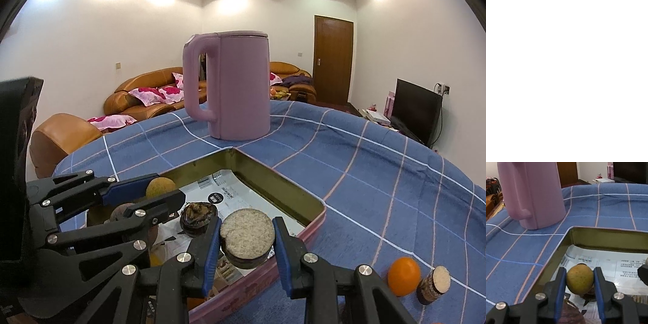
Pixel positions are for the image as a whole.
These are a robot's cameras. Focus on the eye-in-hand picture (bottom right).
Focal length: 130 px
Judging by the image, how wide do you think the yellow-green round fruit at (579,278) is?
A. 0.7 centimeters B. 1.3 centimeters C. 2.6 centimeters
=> C
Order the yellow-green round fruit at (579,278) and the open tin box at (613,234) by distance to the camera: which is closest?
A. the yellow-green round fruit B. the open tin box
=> A
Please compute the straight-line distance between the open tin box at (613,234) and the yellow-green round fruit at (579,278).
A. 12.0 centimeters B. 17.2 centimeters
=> A
